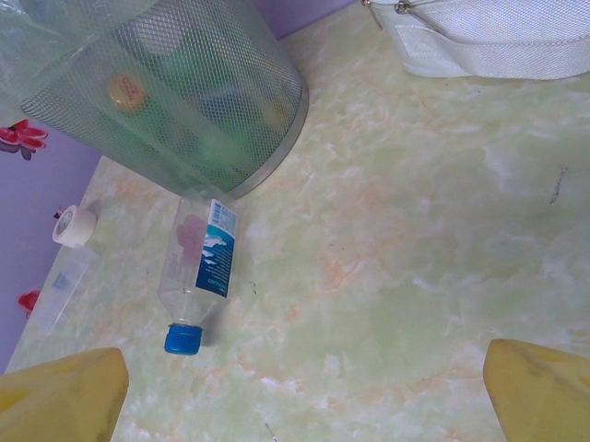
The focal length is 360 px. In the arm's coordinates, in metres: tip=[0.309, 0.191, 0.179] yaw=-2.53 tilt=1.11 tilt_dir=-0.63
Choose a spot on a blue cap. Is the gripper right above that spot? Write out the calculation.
Blue cap: pixel (182, 338)
Going straight down, the gripper lands at: (462, 410)
Gap right in the image ~ -0.207 m
Gap up in the image ~ 0.067 m
Image right, in the arm's axes = (cos(yaw), sin(yaw)) = (cos(-2.53), sin(-2.53)) = (-0.819, -0.574)
Image up, in the arm's axes = (-sin(yaw), cos(yaw)) = (0.574, -0.819)
Move = gap right * image right + gap up * image up = -0.207 * (-0.819, -0.574) + 0.067 * (0.574, -0.819) = (0.208, 0.064) m
New position = tip + move = (0.309, 0.191) + (0.208, 0.064) = (0.517, 0.255) m
Distance to move = sqrt(0.208**2 + 0.064**2) = 0.218 m
Lined up (within 0.02 m)? 0.218 >= 0.02, so no
